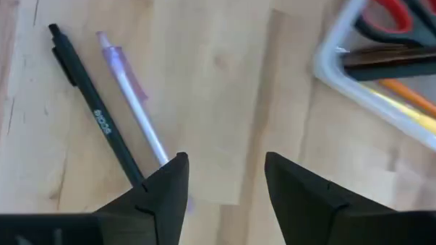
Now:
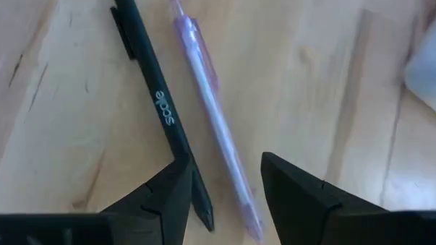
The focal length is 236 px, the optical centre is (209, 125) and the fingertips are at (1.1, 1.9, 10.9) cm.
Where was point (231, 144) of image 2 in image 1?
[158, 141]
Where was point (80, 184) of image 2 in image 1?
[53, 183]
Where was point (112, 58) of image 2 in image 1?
[61, 89]
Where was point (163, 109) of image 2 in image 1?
[101, 123]
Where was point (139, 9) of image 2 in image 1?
[74, 46]
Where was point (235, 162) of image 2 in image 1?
[164, 155]
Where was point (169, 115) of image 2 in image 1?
[106, 127]
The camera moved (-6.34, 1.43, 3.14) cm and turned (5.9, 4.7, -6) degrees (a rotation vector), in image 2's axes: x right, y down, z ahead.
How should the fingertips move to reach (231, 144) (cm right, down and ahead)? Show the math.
Match in image 1: (158, 141)
Lens distortion: small
Corrected for the turn = (158, 141) rotated by (-5.9, -4.7, 6) degrees = (134, 160)
Parallax in x = 134 - 231 = -97 px
Pixels from centre = 134 - 209 = -75 px
Depth = (focal length * move right - pixels from centre * move ahead) / parallax = (236 * (-6.34) - (-75) * 3.14) / (-97) = (-1496.24 - (-235.5)) / (-97) = -1260.74 / (-97) = 13.0 cm
Right of the camera = (x - centre x) * depth / focal length = (231 - 209) * 13.0 / 236 = 1.2 cm
Down from the camera = (y - centre y) * depth / focal length = (144 - 125) * 13.0 / 236 = 1.0 cm
From the fingertips = (right, down, depth) - fingertips = (1.2, 1.0, 13.0) - (1.1, 1.9, 10.9) = (0.1, -0.9, 2.1) cm
Between the fingers? no
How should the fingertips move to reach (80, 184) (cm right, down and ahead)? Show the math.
Match in image 1: (53, 183)
Lens distortion: small
Corrected for the turn = (53, 183) rotated by (-5.9, -4.7, 6) degrees = (11, 195)
Parallax in x = 11 - 80 = -69 px
Pixels from centre = 11 - 209 = -198 px
Depth = (focal length * move right - pixels from centre * move ahead) / parallax = (236 * (-6.34) - (-198) * 3.14) / (-69) = (-1496.24 - (-621.72)) / (-69) = -874.52 / (-69) = 12.7 cm
Right of the camera = (x - centre x) * depth / focal length = (80 - 209) * 12.7 / 236 = -6.9 cm
Down from the camera = (y - centre y) * depth / focal length = (184 - 125) * 12.7 / 236 = 3.2 cm
From the fingertips = (right, down, depth) - fingertips = (-6.9, 3.2, 12.7) - (1.1, 1.9, 10.9) = (-8.0, 1.3, 1.8) cm
Between the fingers? no
